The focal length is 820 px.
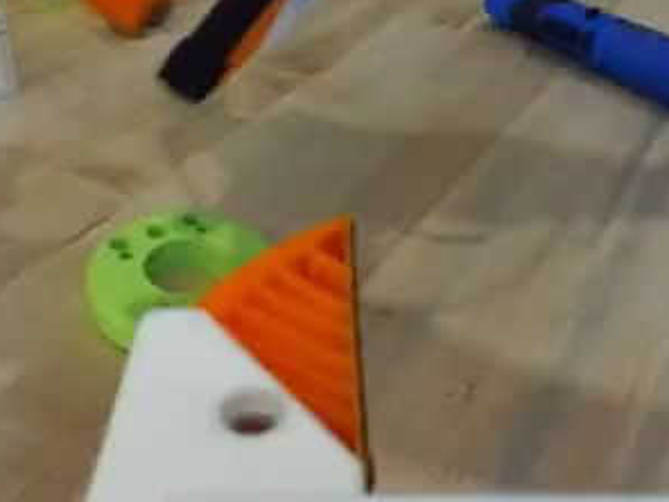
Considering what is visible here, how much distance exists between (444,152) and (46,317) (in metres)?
0.259

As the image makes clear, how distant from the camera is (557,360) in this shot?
0.390 metres

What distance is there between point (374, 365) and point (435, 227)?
112 mm

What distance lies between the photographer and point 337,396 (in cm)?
11.8

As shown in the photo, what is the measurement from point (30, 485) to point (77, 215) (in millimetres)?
162

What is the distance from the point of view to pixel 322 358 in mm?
125

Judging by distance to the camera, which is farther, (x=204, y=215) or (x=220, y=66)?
(x=204, y=215)

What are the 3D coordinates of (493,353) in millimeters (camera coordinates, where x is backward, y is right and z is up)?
(-390, 76, -49)

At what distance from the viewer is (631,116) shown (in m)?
0.577

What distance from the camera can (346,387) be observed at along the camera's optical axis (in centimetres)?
12.0

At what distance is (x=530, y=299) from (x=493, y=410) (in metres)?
0.079

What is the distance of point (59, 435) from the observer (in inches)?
13.17

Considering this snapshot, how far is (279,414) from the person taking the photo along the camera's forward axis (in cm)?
11.3

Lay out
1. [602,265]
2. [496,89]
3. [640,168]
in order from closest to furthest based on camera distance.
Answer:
1. [602,265]
2. [640,168]
3. [496,89]

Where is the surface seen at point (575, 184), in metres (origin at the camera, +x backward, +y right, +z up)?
(-0.504, 0.150, 0.041)

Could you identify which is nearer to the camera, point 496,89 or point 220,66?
point 220,66

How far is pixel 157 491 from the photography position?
0.100 meters

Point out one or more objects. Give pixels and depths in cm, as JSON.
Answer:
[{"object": "disc", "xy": [170, 263], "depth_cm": 40.5}]
